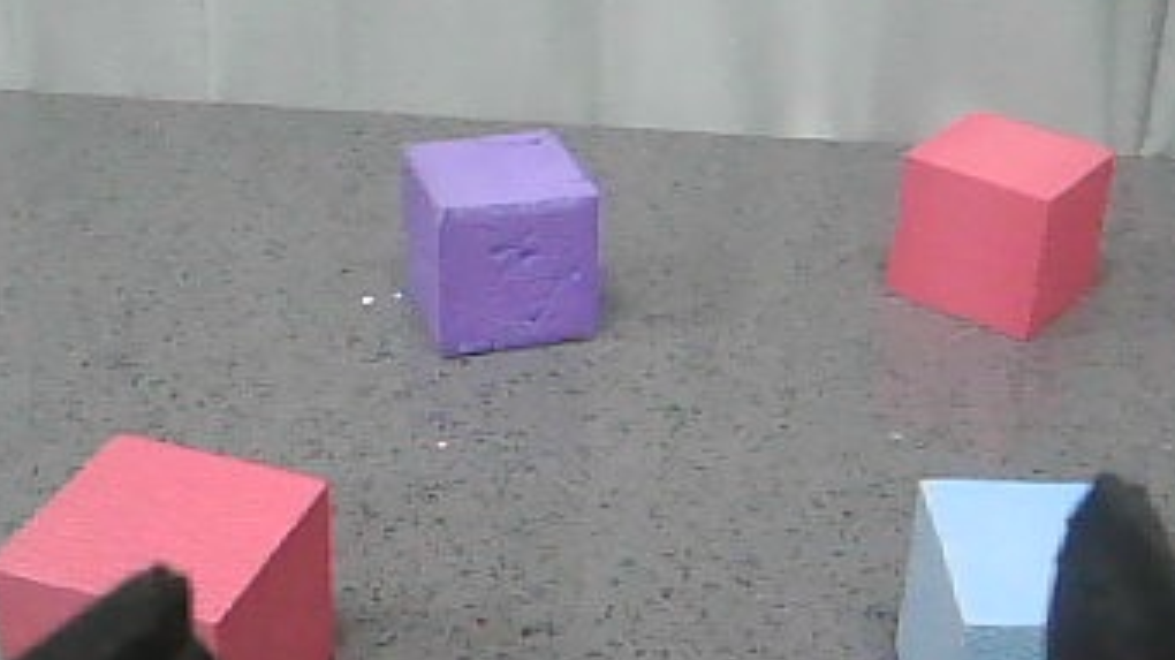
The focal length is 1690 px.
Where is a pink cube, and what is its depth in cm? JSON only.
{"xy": [226, 520], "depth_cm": 42.2}
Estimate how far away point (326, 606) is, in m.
0.454
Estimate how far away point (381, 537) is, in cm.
51.9
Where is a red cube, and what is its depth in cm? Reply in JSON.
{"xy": [1000, 209], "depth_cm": 63.1}
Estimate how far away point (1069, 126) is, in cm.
80.7
